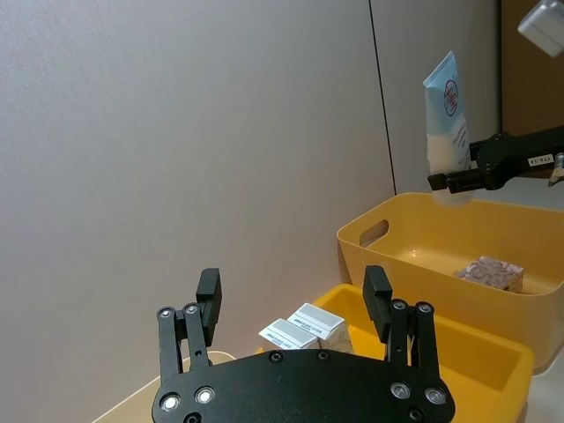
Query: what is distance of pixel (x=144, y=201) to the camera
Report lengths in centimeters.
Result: 36.9 centimeters
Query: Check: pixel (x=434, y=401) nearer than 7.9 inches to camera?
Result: Yep
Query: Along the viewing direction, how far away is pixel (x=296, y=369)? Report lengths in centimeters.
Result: 13.1 centimeters
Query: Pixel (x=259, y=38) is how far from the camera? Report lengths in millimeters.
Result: 425 millimeters
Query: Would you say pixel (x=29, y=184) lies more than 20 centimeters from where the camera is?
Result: Yep
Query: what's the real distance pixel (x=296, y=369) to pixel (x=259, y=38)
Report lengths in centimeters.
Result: 40.4 centimeters
